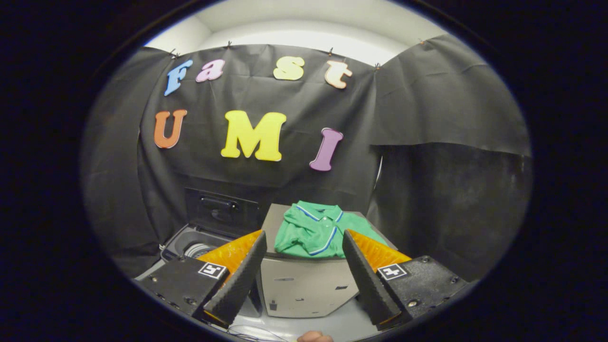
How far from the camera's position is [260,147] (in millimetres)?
825

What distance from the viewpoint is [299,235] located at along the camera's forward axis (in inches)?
14.13

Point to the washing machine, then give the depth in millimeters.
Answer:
(190, 244), 491 millimeters

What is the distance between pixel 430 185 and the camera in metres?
0.50

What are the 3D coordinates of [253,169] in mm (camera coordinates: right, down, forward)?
(-315, -23, 846)

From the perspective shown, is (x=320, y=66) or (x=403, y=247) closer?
(x=403, y=247)

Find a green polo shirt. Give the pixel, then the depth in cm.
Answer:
(317, 230), 39.7 cm

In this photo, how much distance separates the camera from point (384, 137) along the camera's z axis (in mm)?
779

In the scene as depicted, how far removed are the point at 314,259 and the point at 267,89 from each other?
38.13 inches

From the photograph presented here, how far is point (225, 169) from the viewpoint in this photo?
818 millimetres

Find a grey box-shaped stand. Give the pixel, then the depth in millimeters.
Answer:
(304, 285), 294 millimeters

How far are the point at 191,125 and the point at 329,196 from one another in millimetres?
1053

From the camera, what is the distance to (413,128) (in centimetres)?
56.2

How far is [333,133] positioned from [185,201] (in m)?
0.91

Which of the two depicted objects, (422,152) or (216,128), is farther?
(216,128)

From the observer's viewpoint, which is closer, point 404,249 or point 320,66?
point 404,249

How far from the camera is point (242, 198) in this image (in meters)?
0.87

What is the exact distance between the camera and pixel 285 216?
46.1cm

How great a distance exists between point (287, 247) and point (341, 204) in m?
0.71

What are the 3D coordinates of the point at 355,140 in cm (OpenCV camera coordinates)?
(28.9, -22.8, 90.2)
